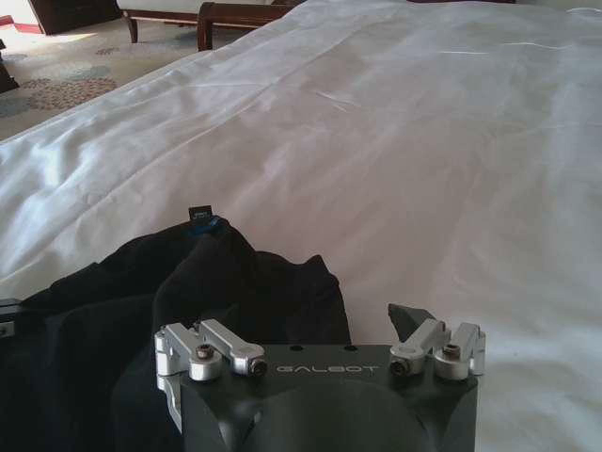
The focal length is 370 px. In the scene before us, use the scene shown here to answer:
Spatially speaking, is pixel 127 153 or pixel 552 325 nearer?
pixel 552 325

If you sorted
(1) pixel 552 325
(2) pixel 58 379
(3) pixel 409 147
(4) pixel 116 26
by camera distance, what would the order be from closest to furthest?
1. (2) pixel 58 379
2. (1) pixel 552 325
3. (3) pixel 409 147
4. (4) pixel 116 26

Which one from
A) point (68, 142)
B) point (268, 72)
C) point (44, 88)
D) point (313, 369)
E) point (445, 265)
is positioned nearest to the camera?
point (313, 369)

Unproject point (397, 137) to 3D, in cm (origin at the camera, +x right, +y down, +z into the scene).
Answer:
(12.1, -11.1, 44.6)

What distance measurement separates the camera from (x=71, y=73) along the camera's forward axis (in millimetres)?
2771

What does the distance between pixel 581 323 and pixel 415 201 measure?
0.159 metres

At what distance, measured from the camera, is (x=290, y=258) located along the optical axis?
307 millimetres

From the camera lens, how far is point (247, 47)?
823 millimetres

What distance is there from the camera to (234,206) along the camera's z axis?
1.186 feet

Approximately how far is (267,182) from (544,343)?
274 millimetres

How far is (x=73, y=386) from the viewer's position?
19.3cm

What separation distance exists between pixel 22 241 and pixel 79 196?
0.215 feet

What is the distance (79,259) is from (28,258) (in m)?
0.047

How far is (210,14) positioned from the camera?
1432 mm

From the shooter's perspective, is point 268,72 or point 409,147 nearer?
point 409,147

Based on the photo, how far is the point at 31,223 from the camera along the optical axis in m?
0.356

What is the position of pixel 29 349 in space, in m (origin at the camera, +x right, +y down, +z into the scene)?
(-0.155, 0.070, 0.211)

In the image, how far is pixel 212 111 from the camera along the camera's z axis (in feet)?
1.736

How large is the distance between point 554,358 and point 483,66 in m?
0.536

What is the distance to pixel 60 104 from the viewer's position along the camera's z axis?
2.298 metres

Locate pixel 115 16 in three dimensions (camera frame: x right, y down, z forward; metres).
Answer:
(-2.097, -2.449, 4.207)

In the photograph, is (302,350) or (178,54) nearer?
(302,350)

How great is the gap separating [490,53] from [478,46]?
0.038 metres
